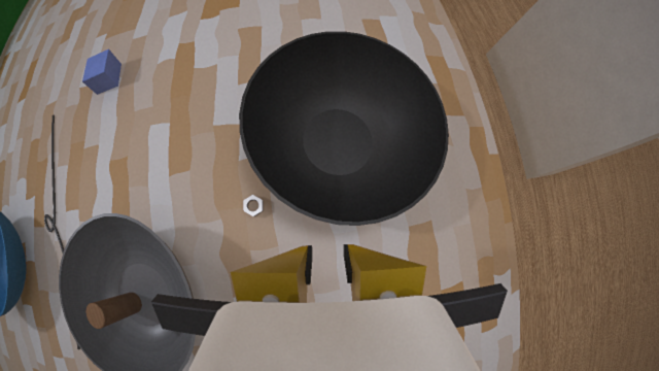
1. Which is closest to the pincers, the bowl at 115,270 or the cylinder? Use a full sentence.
Comparing the bowl at 115,270 with the cylinder, the fingertips are nearer to the cylinder.
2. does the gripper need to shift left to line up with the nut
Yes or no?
Yes
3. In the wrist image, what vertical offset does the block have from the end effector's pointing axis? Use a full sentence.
In the gripper frame, the vertical correction needed to align with the block is 5.6 inches up.
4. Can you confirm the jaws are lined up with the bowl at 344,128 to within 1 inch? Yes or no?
No
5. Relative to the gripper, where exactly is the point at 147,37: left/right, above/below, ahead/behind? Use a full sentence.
The move that takes the tool tip to the point at 147,37, in its own frame, is 10.5 inches to the left, 8.0 inches up and 9.3 inches forward.
